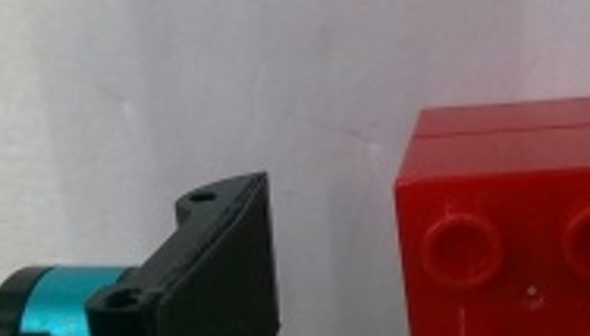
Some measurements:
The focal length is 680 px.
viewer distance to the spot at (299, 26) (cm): 11.6
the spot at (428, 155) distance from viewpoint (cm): 8.7
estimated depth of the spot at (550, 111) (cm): 10.1
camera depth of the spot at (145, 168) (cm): 13.2
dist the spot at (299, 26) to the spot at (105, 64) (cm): 3.6
